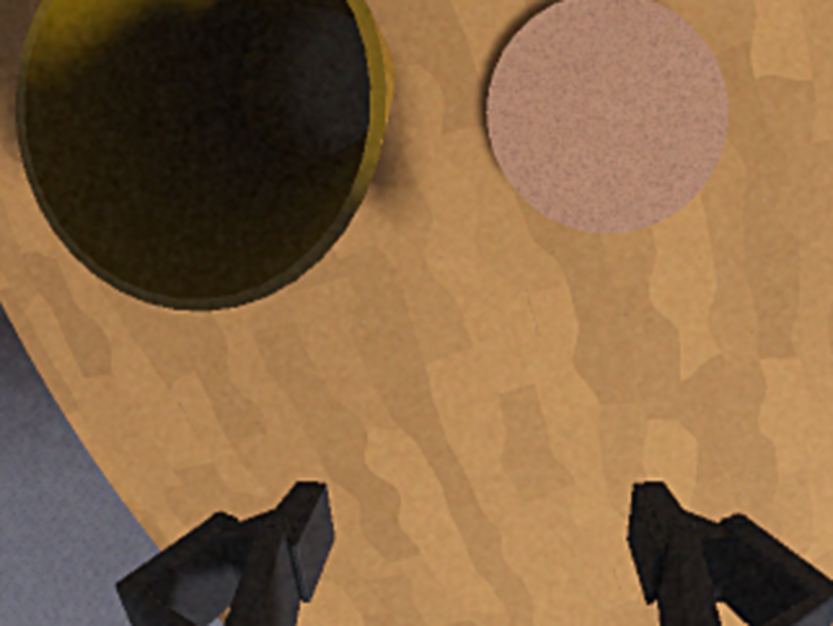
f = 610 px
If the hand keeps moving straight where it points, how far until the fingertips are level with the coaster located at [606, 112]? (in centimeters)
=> around 8.0 cm
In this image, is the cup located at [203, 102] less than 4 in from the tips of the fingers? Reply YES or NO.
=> NO
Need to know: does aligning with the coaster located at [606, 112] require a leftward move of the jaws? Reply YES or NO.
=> NO
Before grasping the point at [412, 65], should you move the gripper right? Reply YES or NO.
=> NO
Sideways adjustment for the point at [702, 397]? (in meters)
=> 0.099 m to the right
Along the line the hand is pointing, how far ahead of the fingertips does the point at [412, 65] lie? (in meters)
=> around 0.079 m
